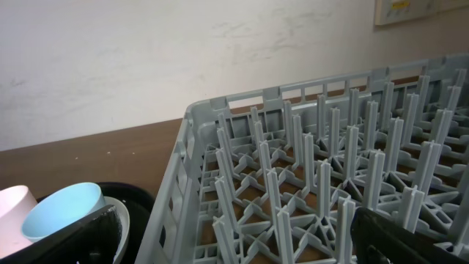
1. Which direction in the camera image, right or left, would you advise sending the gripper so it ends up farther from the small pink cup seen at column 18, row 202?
Right
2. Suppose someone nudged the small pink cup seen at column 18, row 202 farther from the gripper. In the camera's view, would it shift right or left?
Left
